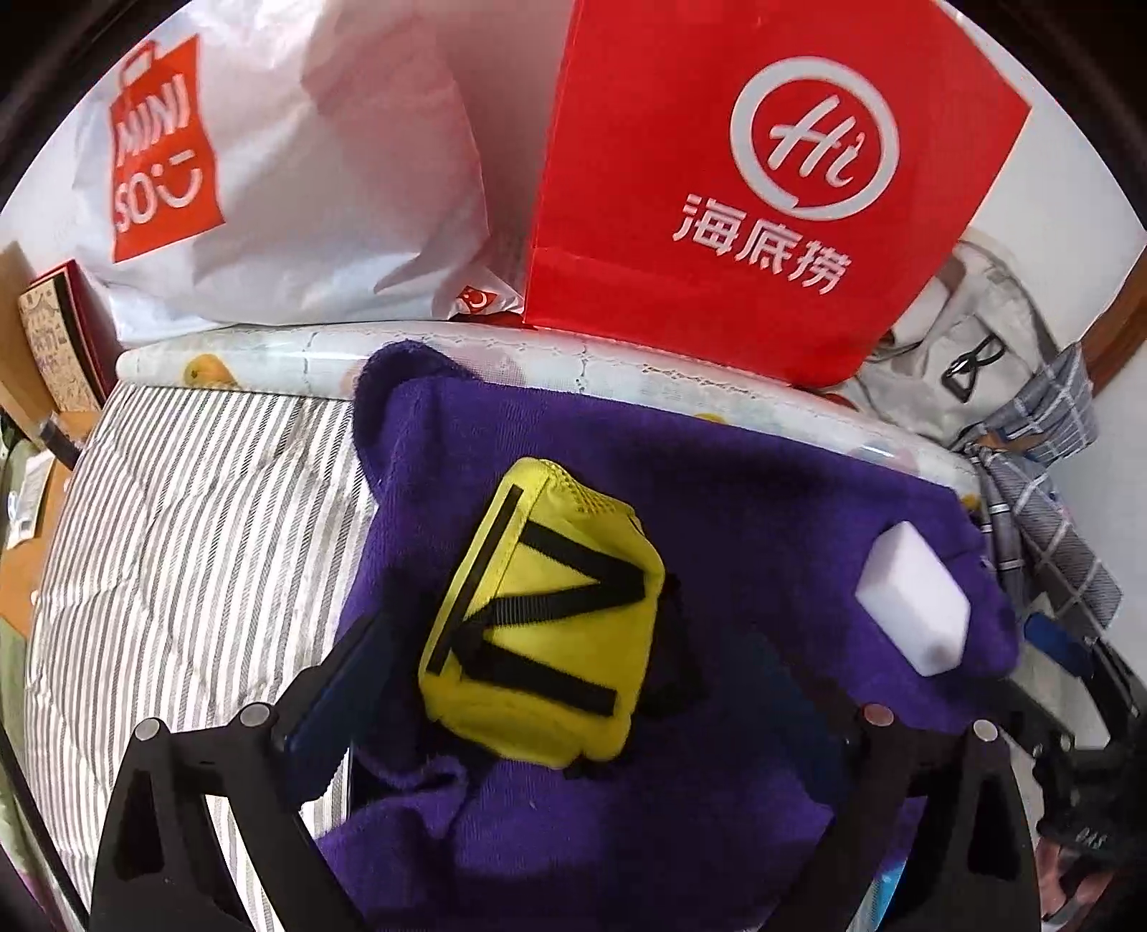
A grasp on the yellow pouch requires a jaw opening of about 7 cm.
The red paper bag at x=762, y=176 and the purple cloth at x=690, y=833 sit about 28 cm from each other.
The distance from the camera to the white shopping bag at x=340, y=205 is 13 cm.
